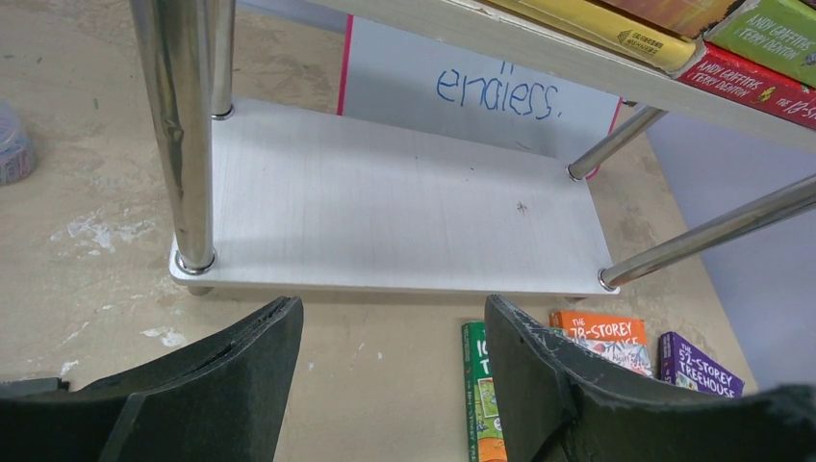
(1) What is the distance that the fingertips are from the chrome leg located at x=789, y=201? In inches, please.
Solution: Approximately 14.8 in.
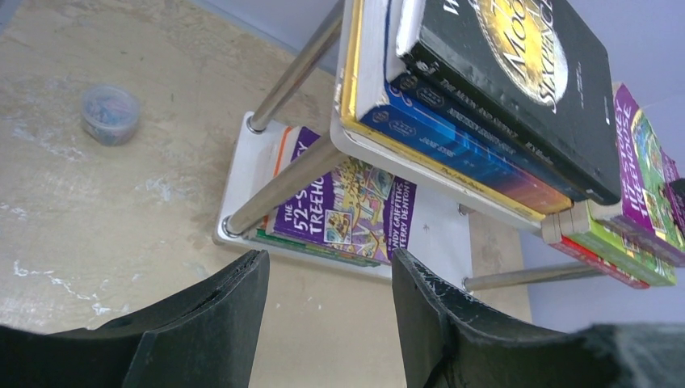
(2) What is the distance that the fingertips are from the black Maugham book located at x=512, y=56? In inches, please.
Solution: Approximately 6.3 in.
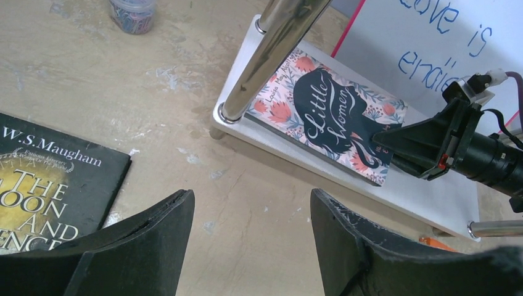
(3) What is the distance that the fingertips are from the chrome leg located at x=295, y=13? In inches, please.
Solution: Approximately 4.8 in.
